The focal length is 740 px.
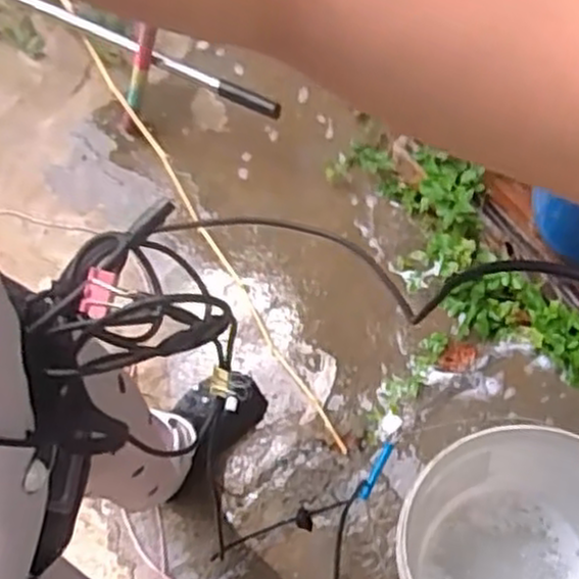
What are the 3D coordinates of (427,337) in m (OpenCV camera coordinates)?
(0.244, 0.086, 1.289)

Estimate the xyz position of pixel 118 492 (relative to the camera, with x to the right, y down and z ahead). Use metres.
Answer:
(-0.210, 0.262, 0.967)

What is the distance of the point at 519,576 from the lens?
1034mm

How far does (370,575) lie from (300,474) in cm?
20.7

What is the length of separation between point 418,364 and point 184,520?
476 mm

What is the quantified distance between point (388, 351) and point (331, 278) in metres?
0.17

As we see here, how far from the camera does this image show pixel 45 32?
5.668 feet

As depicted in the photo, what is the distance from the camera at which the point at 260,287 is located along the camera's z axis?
4.627ft

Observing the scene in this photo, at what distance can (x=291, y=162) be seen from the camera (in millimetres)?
1510

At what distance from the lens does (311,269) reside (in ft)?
4.59

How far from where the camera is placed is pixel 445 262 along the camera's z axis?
1.29m

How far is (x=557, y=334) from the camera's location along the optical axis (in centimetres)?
118.4

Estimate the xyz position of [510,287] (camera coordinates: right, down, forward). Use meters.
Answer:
(0.377, -0.004, 1.237)

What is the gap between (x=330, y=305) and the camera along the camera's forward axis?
1.37 meters

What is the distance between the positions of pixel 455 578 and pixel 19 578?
922 millimetres

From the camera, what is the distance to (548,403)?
1.17 m

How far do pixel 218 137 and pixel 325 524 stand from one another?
0.79 m

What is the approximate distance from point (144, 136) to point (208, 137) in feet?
0.41
